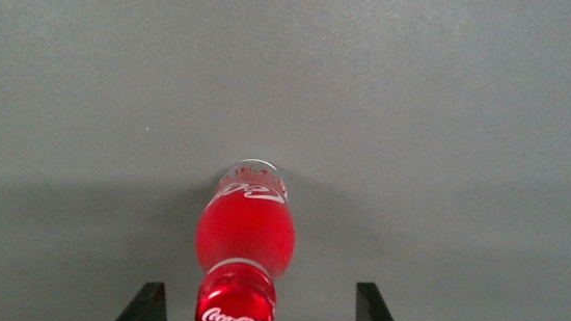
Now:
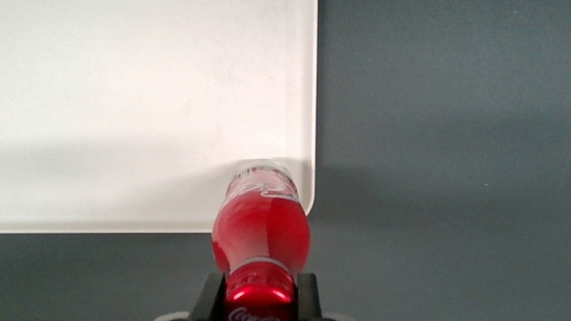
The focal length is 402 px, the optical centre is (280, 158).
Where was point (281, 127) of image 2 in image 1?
out of view
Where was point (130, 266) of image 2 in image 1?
out of view
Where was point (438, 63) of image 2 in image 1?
out of view
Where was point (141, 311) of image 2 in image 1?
out of view
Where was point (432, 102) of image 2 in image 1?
[75, 26]
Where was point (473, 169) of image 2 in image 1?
[130, 110]
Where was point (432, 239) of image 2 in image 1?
[86, 191]
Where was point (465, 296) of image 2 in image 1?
[133, 265]
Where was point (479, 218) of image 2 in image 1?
[140, 170]
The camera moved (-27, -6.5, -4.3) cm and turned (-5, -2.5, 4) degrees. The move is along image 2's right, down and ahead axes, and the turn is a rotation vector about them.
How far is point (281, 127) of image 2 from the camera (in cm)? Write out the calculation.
Same point in image 1: out of view, so can't triangulate
Depth by eye ≈ 33.0 cm
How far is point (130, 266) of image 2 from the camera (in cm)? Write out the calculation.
Same point in image 1: out of view, so can't triangulate
Depth by eye ≈ 35.4 cm
